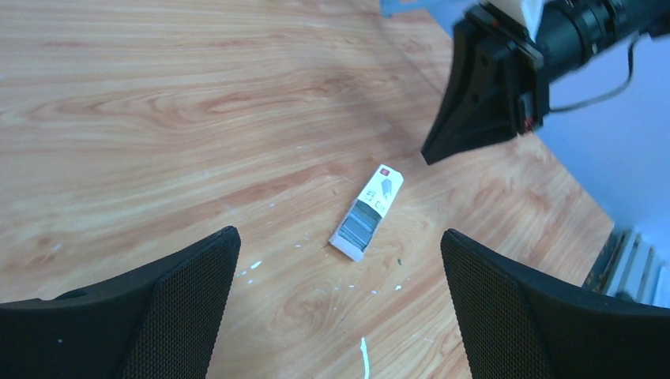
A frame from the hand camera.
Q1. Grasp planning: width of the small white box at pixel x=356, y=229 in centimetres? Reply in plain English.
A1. The small white box at pixel x=356, y=229 measures 3.1 cm across.

